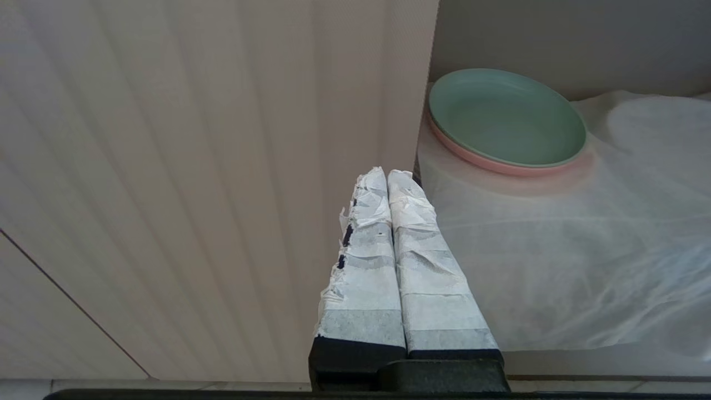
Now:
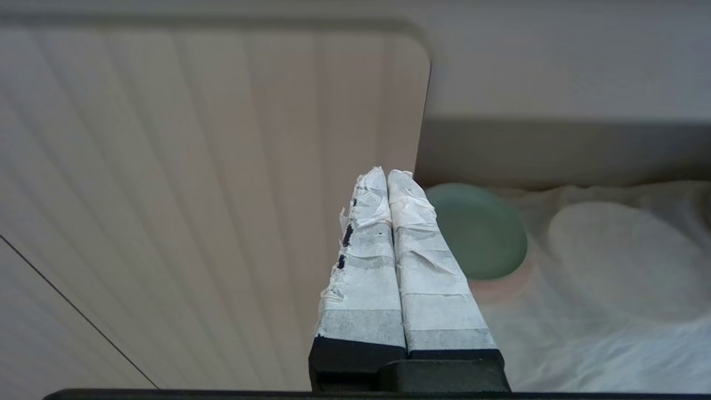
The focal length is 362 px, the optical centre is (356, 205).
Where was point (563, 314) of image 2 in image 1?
[638, 208]
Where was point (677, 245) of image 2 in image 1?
out of view
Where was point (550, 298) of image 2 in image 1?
[619, 190]
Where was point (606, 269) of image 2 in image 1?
[693, 157]
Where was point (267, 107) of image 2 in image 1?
out of view
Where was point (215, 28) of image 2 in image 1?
out of view
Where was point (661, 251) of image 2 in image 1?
out of view
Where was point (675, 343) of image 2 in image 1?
out of view
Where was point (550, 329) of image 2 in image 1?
[621, 227]
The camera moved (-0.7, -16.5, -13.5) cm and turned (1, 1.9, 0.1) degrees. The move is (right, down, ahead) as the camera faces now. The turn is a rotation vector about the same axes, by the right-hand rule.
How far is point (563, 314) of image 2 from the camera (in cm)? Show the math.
Match in image 1: (638, 208)
Lens distortion: small
Corrected for the turn = (638, 208) rotated by (-1, -1.9, -0.1) degrees = (619, 214)
Parallax in y = 214 - 314 = -100 px
Pixels from centre = 214 - 205 = 9 px
Depth = (focal length * move down - pixels from centre * move ahead) / parallax = (362 * (-16.5) - 9 * (-13.5)) / (-100) = (-5973 - (-121.5)) / (-100) = -5851.5 / (-100) = 58.5 cm
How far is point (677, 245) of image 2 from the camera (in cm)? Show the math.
Match in image 1: out of view, so can't triangulate
Estimated depth ~ 63.8 cm
